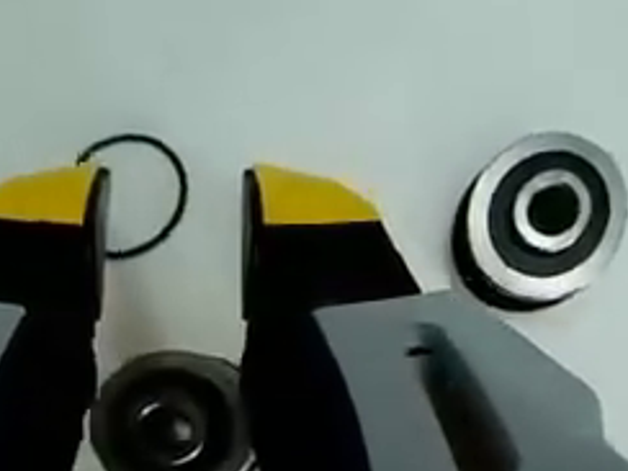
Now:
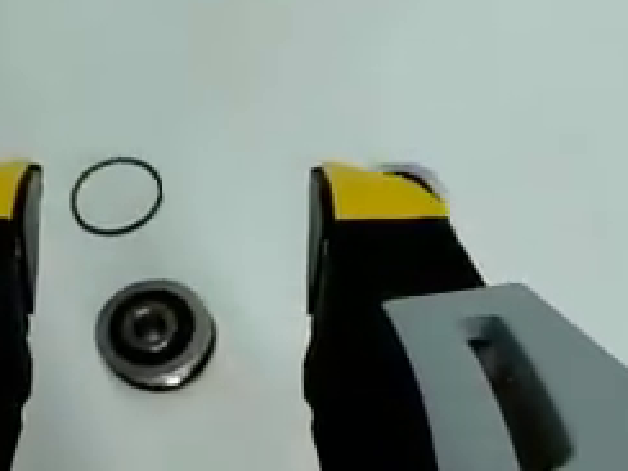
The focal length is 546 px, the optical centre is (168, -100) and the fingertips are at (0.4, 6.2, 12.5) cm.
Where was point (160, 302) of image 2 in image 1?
[178, 389]
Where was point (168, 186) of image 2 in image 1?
[192, 173]
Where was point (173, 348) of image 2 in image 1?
[206, 462]
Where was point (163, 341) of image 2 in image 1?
[191, 449]
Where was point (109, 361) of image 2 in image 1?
[111, 470]
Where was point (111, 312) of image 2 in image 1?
[110, 403]
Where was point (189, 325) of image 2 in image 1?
[225, 429]
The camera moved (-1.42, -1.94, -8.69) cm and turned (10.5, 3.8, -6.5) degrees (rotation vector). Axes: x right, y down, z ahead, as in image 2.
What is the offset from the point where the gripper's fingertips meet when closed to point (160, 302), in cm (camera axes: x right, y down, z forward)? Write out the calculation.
In image 1: (178, 389)
Lens distortion: too large to triangulate
Estimated depth ≈ 15.4 cm
Right of the camera ≈ -0.3 cm
Down from the camera ≈ 14.1 cm
From the fingertips = (right, down, depth) − fingertips = (-0.3, 14.1, 15.4) − (0.4, 6.2, 12.5) = (-0.7, 7.9, 2.9) cm
If I closed now, would that point be between the fingertips? no
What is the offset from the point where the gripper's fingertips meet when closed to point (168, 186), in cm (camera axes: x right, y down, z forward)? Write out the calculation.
In image 1: (192, 173)
Lens distortion: too large to triangulate
Estimated depth ≈ 22.2 cm
Right of the camera ≈ 0.0 cm
Down from the camera ≈ 12.9 cm
From the fingertips = (right, down, depth) − fingertips = (0.0, 12.9, 22.2) − (0.4, 6.2, 12.5) = (-0.4, 6.7, 9.7) cm
If I closed now, would that point be between the fingertips? no
